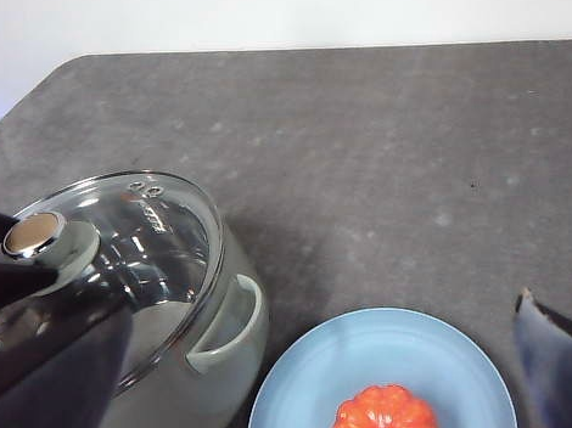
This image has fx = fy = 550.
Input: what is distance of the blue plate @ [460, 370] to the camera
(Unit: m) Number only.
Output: 0.432
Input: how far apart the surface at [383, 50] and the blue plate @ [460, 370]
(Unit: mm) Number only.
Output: 525
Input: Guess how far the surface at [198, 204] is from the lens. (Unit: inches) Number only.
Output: 18.1
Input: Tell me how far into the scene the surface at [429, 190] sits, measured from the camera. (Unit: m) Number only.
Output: 0.585
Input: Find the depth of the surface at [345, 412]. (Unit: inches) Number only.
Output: 15.2
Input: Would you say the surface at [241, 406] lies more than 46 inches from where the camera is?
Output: No
